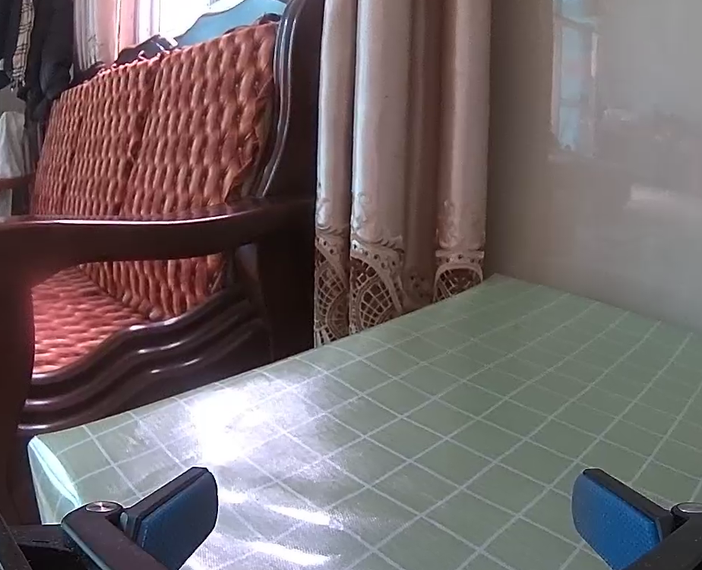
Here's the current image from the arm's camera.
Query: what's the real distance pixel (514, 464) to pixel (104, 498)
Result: 23.0 cm.
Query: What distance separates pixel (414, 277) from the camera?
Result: 69.3 cm.
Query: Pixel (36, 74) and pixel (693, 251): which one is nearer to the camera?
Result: Pixel (693, 251).
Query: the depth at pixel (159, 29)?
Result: 155.0 cm.
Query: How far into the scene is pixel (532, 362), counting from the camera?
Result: 43.1 cm.
